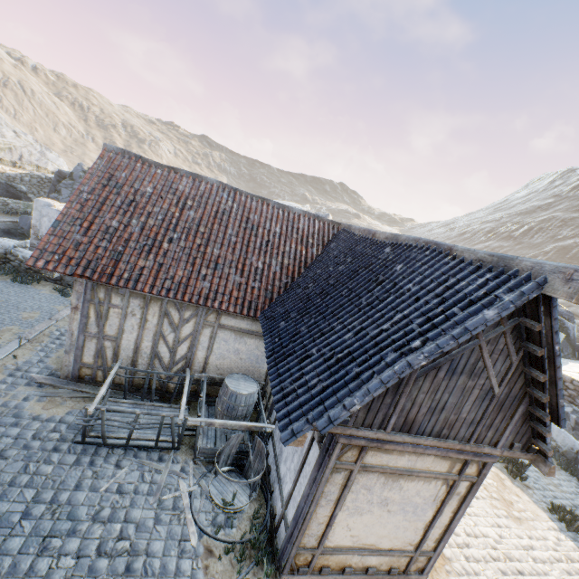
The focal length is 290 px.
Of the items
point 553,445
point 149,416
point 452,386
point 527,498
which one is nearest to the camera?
point 452,386

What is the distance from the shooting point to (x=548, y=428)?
15.4 ft

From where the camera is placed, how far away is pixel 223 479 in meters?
6.26

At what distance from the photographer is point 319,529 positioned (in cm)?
473

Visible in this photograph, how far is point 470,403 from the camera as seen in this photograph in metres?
4.54

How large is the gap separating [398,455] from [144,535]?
444 cm

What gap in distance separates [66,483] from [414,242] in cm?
809

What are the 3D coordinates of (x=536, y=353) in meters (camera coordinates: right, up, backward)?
(3.51, -0.91, -4.12)

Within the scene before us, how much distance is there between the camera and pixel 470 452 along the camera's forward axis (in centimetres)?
477

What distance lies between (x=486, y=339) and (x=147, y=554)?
20.4ft

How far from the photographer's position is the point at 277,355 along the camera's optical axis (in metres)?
5.52

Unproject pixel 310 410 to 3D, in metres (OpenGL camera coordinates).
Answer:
(0.29, -1.63, -3.91)

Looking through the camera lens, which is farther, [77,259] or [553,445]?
[553,445]

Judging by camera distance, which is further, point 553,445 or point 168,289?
point 553,445

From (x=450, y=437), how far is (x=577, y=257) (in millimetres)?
88239

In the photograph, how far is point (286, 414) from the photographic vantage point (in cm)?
409

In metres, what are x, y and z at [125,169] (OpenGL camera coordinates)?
(-4.75, 3.47, -8.38)

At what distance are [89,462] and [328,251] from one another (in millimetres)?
7653

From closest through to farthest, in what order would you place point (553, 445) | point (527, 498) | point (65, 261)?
point (65, 261)
point (527, 498)
point (553, 445)

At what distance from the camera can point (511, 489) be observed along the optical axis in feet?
29.2

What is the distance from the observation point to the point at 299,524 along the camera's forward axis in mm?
4676

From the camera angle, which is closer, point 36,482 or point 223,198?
point 36,482

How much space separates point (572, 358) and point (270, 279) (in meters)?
23.2
